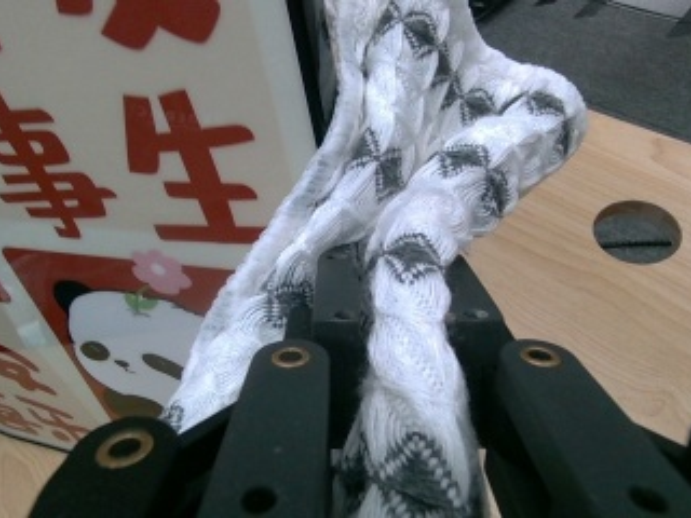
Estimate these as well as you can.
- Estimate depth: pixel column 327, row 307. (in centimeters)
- 8.2 cm
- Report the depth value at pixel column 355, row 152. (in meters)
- 0.099 m
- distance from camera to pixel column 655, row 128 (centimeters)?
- 111.1 cm
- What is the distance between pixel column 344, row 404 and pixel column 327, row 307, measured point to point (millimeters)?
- 17 mm
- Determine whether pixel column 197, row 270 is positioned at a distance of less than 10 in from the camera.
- Yes
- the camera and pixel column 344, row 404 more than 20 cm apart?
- No
